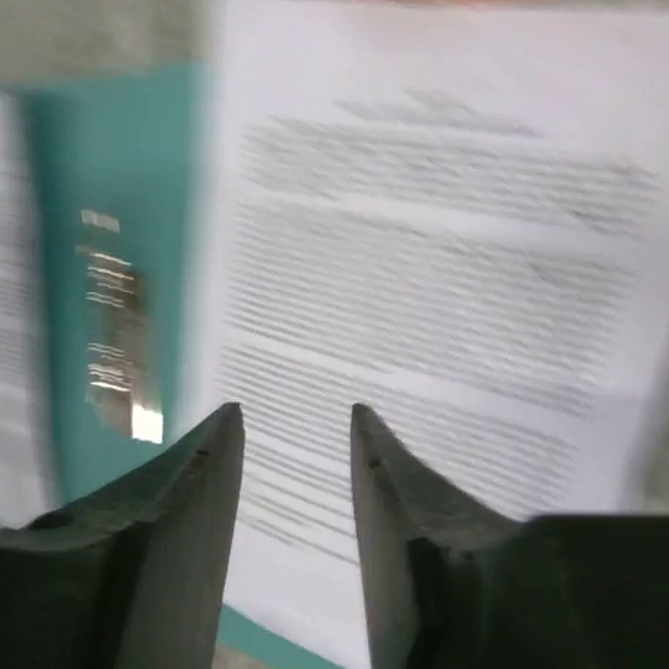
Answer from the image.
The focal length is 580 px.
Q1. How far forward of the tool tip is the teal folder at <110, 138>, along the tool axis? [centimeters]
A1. 21.2 cm

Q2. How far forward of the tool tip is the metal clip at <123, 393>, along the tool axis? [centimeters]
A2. 11.5 cm

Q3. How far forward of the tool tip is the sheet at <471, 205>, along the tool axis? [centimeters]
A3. 10.9 cm

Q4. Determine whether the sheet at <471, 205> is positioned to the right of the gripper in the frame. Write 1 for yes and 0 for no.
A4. 1

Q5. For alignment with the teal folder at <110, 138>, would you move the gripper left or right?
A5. left

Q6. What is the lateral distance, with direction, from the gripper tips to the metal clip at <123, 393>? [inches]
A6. left: 4.3 in

